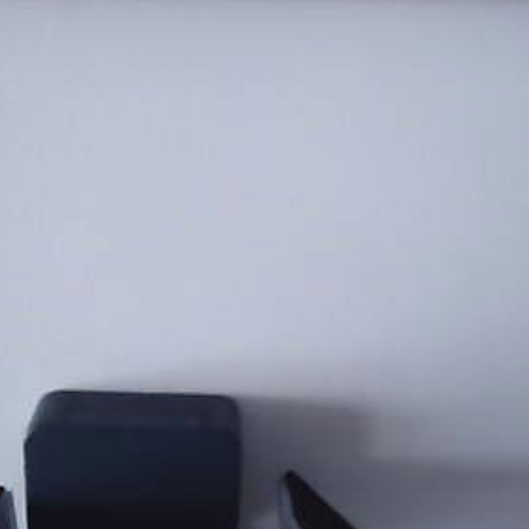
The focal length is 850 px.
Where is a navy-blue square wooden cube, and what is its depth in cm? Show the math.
Pixel: (132, 473)
Endpoints: (28, 497), (238, 501)
Size in pixels = √((238 - 28)² + (501 - 497)²) = 210 px
Actual size ≈ 3.0 cm
Depth = focal length · actual size / size in pixels = 850 · 3.0 / 210 = 12.1 cm
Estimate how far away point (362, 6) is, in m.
0.115
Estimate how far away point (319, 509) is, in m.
0.110
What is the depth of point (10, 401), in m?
0.137
